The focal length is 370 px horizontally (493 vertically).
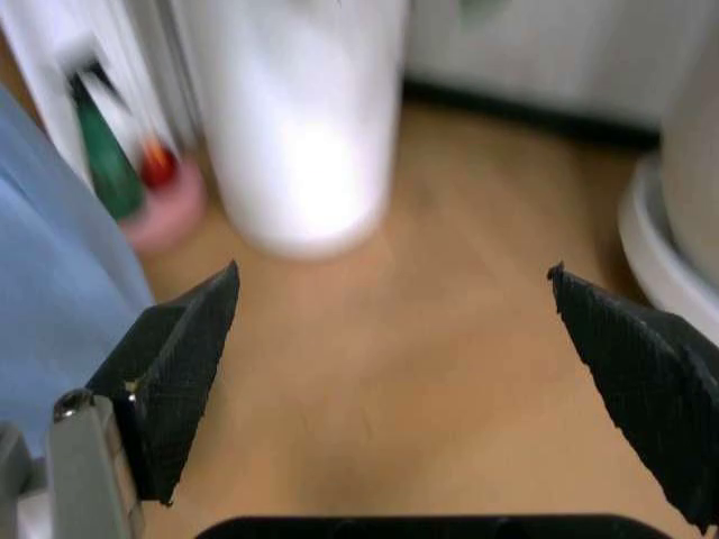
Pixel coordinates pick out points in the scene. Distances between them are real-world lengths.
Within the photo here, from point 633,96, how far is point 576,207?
0.24m

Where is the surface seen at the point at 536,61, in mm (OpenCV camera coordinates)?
(406, -356, 808)

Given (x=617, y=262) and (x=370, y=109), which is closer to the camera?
(x=370, y=109)

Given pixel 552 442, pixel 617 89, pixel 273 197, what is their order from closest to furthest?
pixel 552 442
pixel 273 197
pixel 617 89

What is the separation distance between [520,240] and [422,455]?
37.1 centimetres

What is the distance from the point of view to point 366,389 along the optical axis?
0.49m

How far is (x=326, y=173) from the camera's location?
55.0 centimetres

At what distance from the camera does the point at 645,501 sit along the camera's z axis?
1.363 ft

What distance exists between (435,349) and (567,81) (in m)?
0.60

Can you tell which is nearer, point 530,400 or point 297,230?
point 530,400

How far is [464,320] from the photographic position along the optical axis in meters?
0.56

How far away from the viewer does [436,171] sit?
0.78m

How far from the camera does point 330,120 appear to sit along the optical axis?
1.657 feet

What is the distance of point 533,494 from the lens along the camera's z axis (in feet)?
1.38

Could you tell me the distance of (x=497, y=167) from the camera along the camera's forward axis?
78.5 cm

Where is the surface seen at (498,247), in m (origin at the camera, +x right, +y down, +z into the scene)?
(0.255, -0.032, 0.647)

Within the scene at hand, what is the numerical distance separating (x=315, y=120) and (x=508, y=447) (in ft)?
1.35

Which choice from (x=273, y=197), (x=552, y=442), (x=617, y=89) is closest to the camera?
(x=552, y=442)

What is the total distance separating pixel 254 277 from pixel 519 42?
69.4 cm

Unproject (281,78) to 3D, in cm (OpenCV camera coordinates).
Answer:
(-9.7, -18.7, 46.4)

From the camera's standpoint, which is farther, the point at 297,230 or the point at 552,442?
the point at 297,230

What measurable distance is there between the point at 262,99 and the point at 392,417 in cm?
36.2

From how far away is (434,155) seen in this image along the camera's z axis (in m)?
0.81
